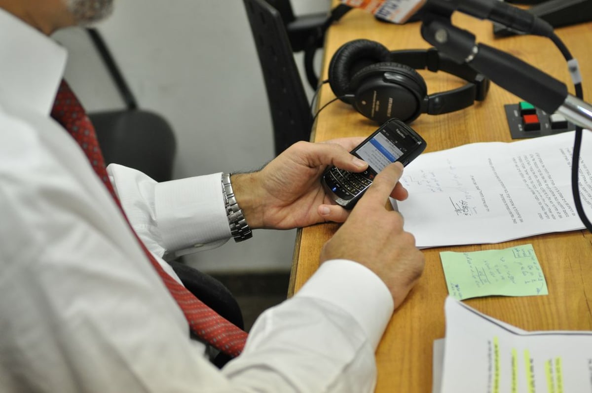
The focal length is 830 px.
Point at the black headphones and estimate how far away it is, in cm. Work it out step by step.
Location: (398, 81)
Edges: (328, 73), (486, 91)
Span in the image = sqrt((486 - 328)**2 + (91 - 73)**2) = 159 px
Physical span ~ 20.1 cm
Distance = focal length * physical span / span in the image = 830 * 20.1 / 159 = 104.9 cm
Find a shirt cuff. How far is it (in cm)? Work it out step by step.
Location: (353, 295)
Edges: (317, 269), (388, 319)
Span in the image = sqrt((388 - 317)**2 + (319 - 269)**2) = 87 px
Physical span ~ 8.3 cm
Distance = focal length * physical span / span in the image = 830 * 8.3 / 87 = 79.2 cm
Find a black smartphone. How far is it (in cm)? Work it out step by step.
Location: (376, 160)
Edges: (330, 195), (413, 130)
Span in the image = sqrt((413 - 330)**2 + (195 - 130)**2) = 105 px
Physical span ~ 11.9 cm
Distance = focal length * physical span / span in the image = 830 * 11.9 / 105 = 94.1 cm
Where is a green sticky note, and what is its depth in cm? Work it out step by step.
Location: (494, 272)
Edges: (444, 272), (544, 276)
Span in the image = sqrt((544 - 444)**2 + (276 - 272)**2) = 100 px
Physical span ~ 10.0 cm
Distance = focal length * physical span / span in the image = 830 * 10.0 / 100 = 83.0 cm
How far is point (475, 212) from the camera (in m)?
0.901
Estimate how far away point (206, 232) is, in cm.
100.0
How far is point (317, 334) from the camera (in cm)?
75.9
